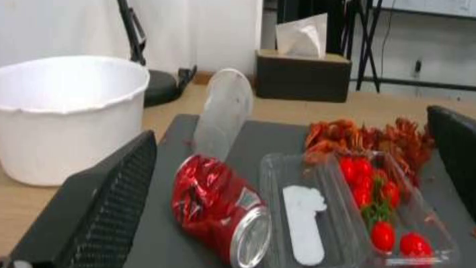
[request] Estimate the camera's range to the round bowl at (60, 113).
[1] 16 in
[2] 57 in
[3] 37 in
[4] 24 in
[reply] 1
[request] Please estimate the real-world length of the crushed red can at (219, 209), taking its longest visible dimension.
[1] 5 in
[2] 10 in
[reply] 1
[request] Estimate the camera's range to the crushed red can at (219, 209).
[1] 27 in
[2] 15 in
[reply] 2
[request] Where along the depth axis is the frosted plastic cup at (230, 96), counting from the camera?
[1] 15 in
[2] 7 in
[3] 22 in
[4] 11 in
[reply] 3
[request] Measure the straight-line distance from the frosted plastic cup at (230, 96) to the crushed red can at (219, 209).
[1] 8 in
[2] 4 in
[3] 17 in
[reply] 1
